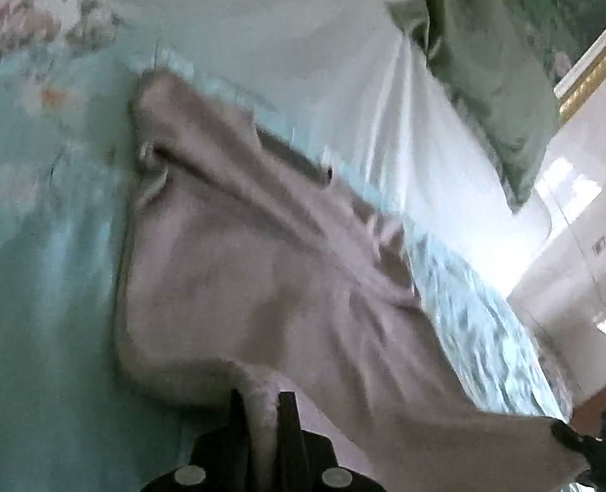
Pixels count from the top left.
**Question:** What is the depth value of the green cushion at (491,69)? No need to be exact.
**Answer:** It's roughly 67 centimeters from the lens.

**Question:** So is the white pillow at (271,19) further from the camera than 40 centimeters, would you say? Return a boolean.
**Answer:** true

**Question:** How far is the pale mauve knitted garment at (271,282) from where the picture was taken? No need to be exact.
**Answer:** Close to 35 centimeters.

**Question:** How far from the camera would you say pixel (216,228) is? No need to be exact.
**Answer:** The camera is 35 centimeters from pixel (216,228).

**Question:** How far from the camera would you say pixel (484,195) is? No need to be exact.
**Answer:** Roughly 90 centimeters from the viewpoint.

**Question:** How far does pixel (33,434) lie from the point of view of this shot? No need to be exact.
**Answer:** 13 centimeters from the camera.

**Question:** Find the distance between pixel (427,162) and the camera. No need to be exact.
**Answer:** I'd say 79 centimeters.

